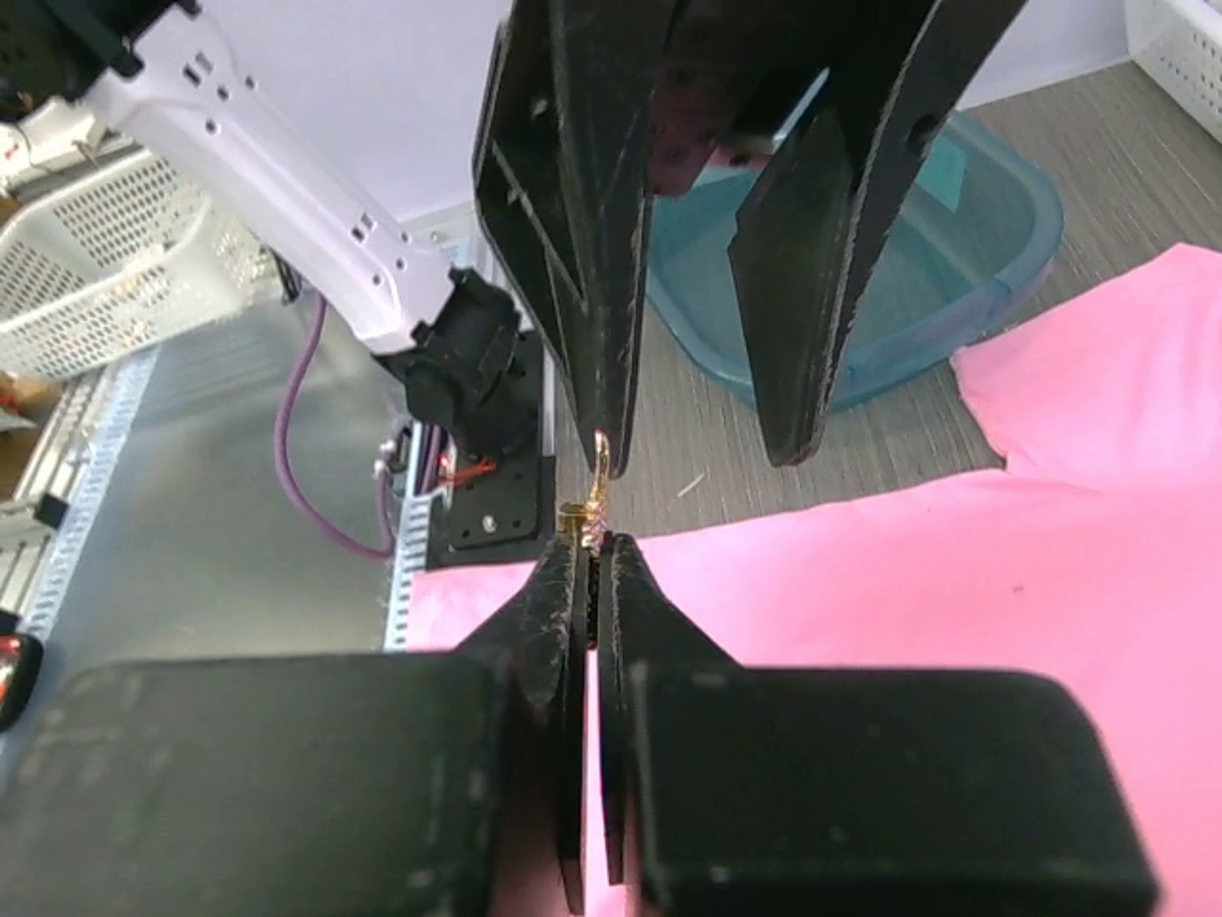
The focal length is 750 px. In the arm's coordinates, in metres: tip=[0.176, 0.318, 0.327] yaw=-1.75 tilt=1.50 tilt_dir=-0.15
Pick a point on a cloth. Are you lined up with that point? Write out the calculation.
Cloth: pixel (1066, 564)
Where the gripper would land if lowered vertically: (772, 820)
Error right in the picture ≈ 0.177 m
Error up in the picture ≈ 0.122 m
Picture right, in the arm's axes = (cos(yaw), sin(yaw)) = (cos(-1.75), sin(-1.75)) = (-0.178, -0.984)
Picture up, in the arm's axes = (-sin(yaw), cos(yaw)) = (0.984, -0.178)
Move = error right * picture right + error up * picture up = 0.177 * (-0.178, -0.984) + 0.122 * (0.984, -0.178) = (0.089, -0.196) m
Target = tip + move = (0.176, 0.318) + (0.089, -0.196) = (0.265, 0.122) m
Distance to move = sqrt(0.089^2 + (-0.196)^2) = 0.215 m
Lined up (within 0.02 m)? 0.215 >= 0.02, so no
